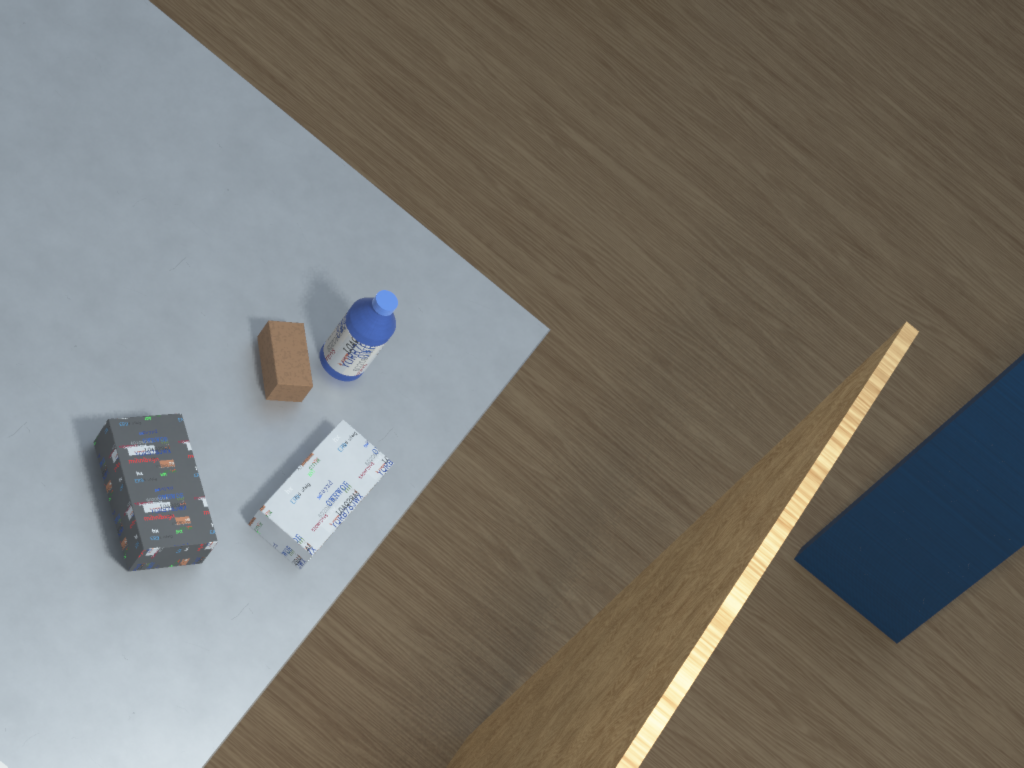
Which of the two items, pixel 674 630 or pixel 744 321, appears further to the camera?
pixel 744 321

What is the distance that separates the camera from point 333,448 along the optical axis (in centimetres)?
336.1

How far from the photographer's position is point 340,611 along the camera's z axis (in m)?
4.41

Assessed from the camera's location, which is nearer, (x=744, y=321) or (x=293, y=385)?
(x=293, y=385)

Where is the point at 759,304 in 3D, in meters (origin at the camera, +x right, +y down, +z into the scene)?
(0.475, -0.153, 5.143)

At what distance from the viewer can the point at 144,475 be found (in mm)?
3203

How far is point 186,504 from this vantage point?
126.28 inches

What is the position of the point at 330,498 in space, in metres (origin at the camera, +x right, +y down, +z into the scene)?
(-0.225, 0.142, 3.322)

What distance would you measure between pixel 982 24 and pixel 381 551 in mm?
2112

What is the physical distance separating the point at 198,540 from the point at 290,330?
355 mm

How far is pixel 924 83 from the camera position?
565.9 cm

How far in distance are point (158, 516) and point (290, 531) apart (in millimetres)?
176

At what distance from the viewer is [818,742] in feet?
15.38

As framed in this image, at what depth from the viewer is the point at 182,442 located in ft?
10.66

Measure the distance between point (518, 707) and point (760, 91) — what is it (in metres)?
1.83

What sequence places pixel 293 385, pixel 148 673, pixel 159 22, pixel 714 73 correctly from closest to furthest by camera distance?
pixel 148 673
pixel 293 385
pixel 159 22
pixel 714 73

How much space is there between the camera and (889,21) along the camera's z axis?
5.71 meters
